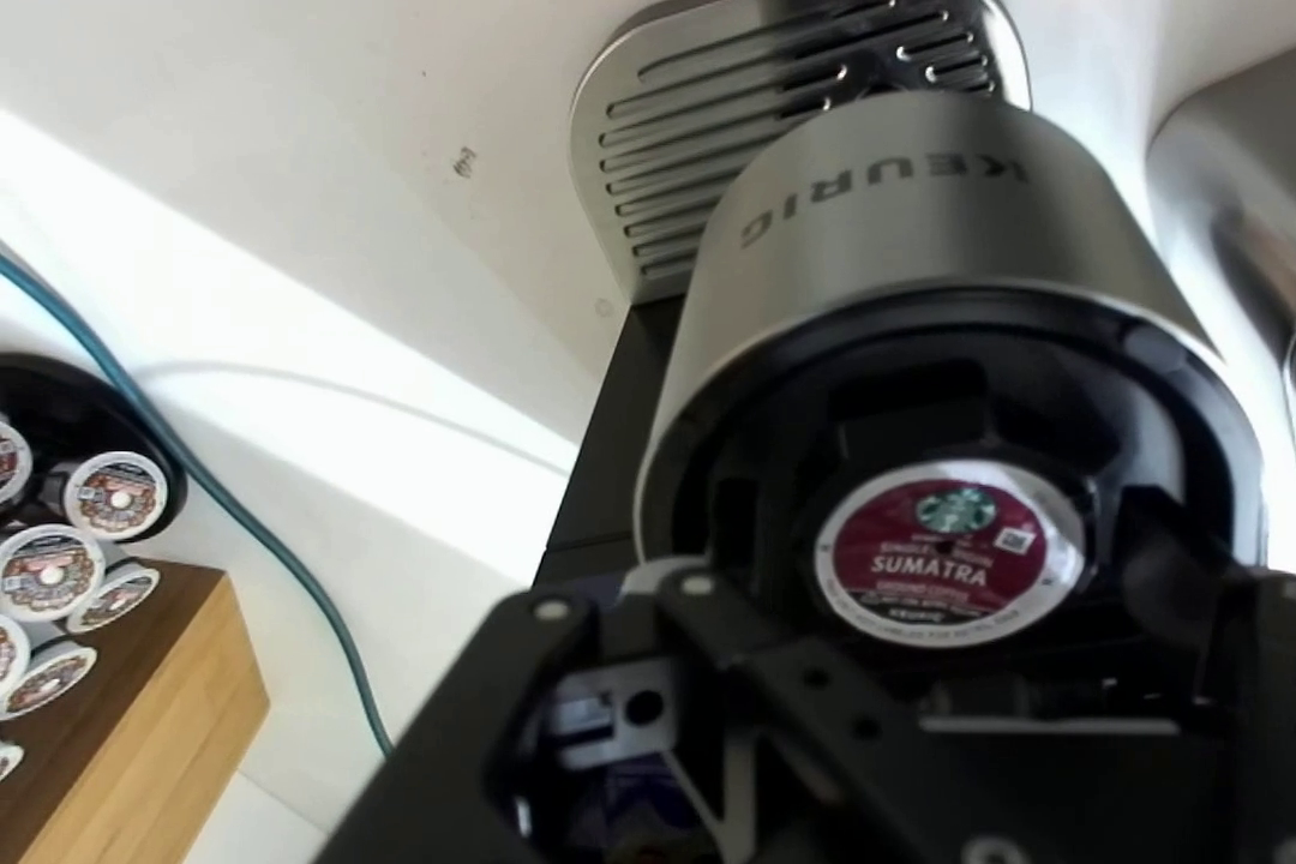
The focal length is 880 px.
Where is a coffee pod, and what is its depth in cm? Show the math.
Location: (51, 556)
Opposite edges: (52, 525), (52, 619)
Span in pixels = 619 - 525 = 94 px
True span ≈ 5.0 cm
Depth = focal length · true span / span in pixels = 880 · 5.0 / 94 = 46.8 cm
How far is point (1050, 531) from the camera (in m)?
0.16
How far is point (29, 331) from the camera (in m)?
0.51
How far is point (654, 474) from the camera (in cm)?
16.1
